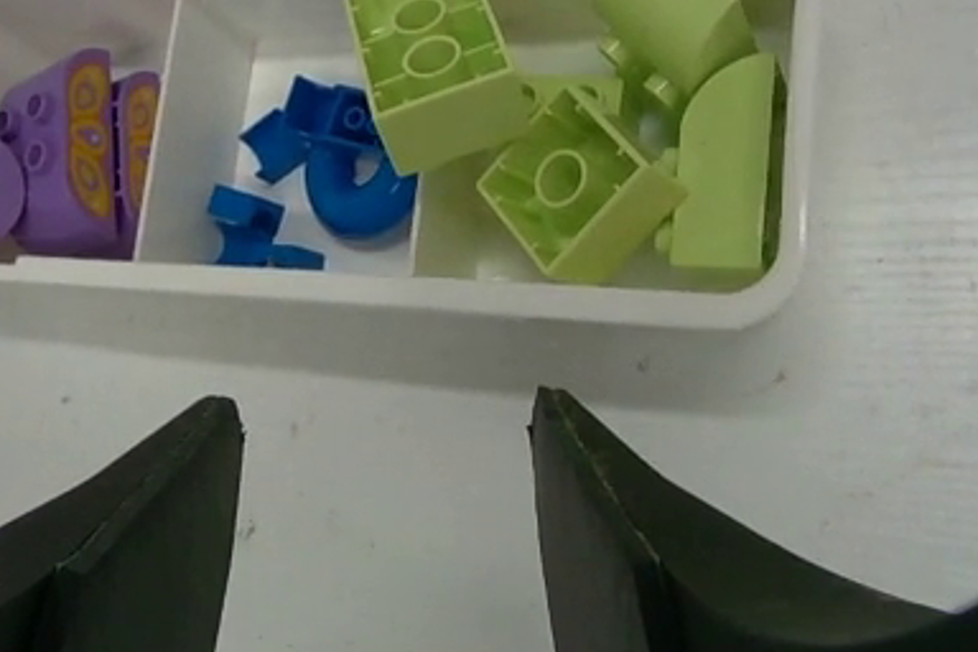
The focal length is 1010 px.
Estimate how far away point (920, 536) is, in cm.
21.7
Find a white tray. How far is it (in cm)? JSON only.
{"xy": [225, 3], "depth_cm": 29.3}
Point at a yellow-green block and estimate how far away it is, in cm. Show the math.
Pixel: (452, 98)
Opposite edges: (370, 87), (502, 39)
Span in the image = sqrt((502 - 370)**2 + (87 - 39)**2) = 140 px
Actual span ~ 3.0 cm
Depth = focal length * actual span / span in the image = 1010 * 3.0 / 140 = 21.6 cm
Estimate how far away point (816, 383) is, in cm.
23.2
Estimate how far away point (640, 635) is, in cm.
7.5
